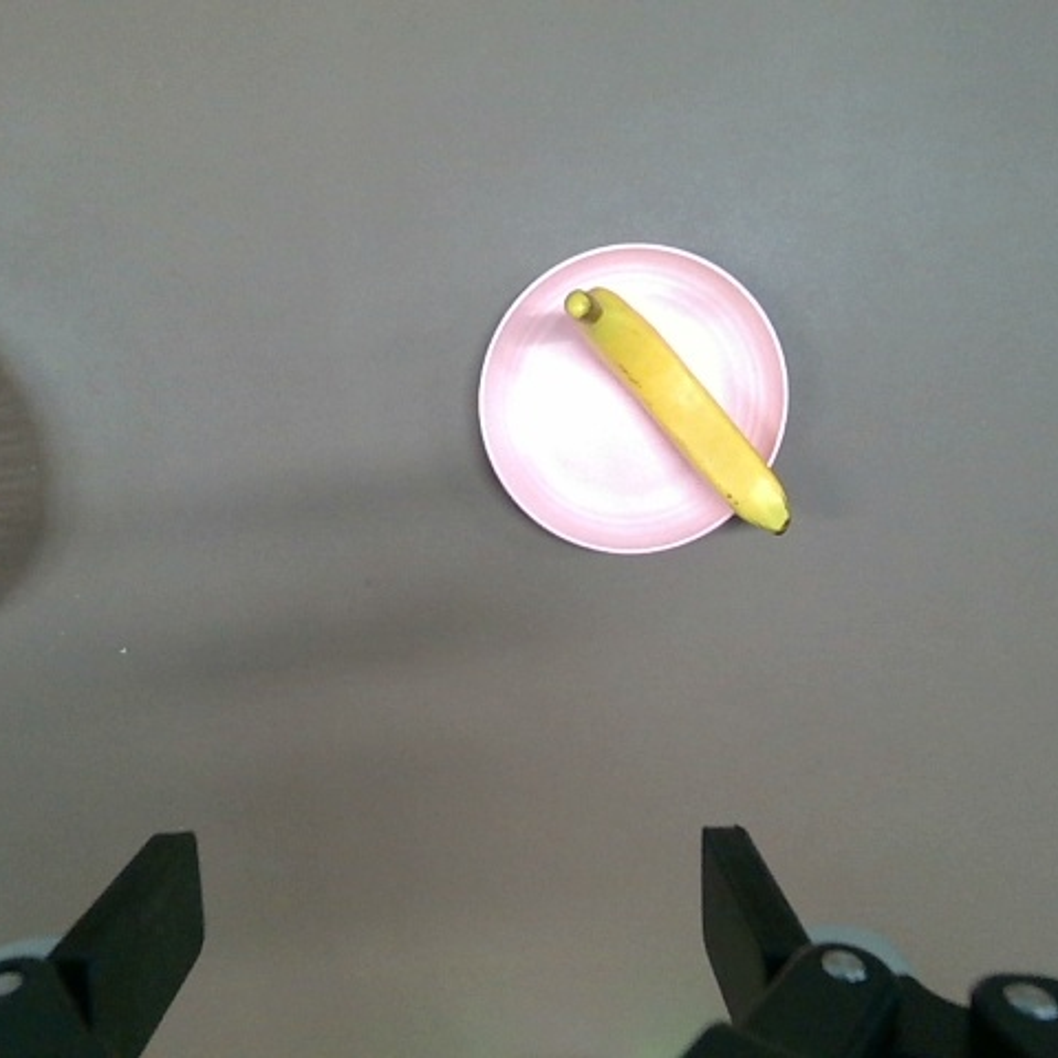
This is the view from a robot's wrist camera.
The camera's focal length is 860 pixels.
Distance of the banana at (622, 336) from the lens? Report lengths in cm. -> Approx. 50.2cm
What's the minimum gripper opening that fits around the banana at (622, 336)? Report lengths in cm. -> Approx. 3.4cm
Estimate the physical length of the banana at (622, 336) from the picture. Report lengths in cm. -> Approx. 19.2cm
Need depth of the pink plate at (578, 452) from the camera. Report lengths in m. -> Approx. 0.568m
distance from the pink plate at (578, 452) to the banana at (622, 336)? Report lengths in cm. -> Approx. 9.3cm
